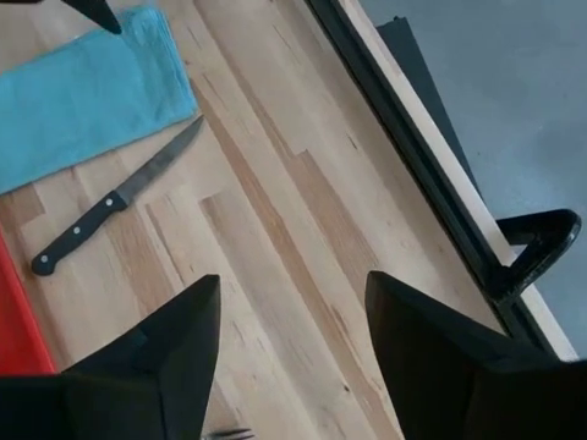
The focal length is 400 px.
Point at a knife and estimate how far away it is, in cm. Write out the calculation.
Position in the image: (118, 201)
Edges: (34, 272), (201, 127)
Apparent size = sqrt((201 - 34)^2 + (272 - 127)^2) = 221 px
Actual size ≈ 20.5 cm
Distance from the camera = focal length * actual size / apparent size = 400 * 20.5 / 221 = 37.1 cm
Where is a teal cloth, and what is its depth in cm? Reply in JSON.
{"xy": [102, 92], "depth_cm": 38.3}
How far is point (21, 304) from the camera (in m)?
0.35
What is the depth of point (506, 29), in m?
1.22
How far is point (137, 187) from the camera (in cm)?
37.3
